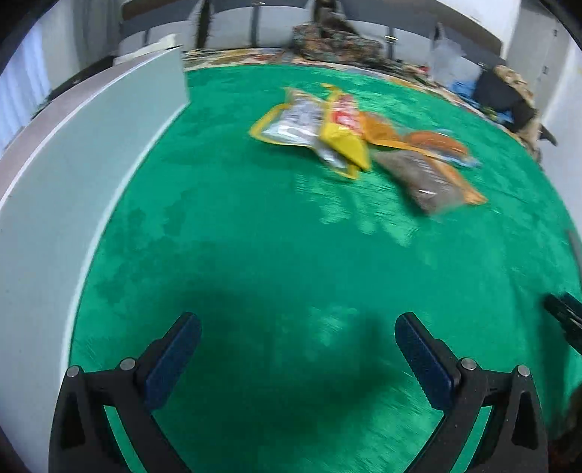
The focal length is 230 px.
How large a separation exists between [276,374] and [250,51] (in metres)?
1.142

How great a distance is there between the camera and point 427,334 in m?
0.081

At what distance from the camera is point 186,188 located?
181 mm

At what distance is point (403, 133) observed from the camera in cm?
24.1

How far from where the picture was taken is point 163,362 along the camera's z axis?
6.7 cm

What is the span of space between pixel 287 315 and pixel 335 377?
4.6cm

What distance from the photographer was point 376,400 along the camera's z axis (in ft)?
0.329

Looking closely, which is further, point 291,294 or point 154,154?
point 154,154

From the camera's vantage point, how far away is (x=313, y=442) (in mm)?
87

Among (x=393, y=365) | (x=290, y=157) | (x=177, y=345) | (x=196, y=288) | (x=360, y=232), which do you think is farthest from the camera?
(x=290, y=157)

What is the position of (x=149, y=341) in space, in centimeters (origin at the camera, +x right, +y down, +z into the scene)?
(-8.8, 6.3, 11.2)

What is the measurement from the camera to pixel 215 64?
0.661 m

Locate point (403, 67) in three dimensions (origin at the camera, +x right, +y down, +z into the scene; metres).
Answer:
(0.475, -0.738, 0.705)

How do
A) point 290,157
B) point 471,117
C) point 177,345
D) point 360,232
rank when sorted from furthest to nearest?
point 471,117 > point 290,157 > point 360,232 > point 177,345

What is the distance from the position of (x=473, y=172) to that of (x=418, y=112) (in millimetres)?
157

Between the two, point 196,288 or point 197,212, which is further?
point 197,212

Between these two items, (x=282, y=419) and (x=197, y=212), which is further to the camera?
(x=197, y=212)

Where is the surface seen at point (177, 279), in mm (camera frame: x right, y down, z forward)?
(-74, 28, 136)

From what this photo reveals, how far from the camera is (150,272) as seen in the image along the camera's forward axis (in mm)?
137

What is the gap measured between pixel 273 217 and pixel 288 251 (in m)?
0.030

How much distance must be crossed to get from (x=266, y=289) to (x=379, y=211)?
0.358 ft

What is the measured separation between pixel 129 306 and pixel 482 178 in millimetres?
411

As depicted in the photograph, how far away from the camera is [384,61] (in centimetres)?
66.9
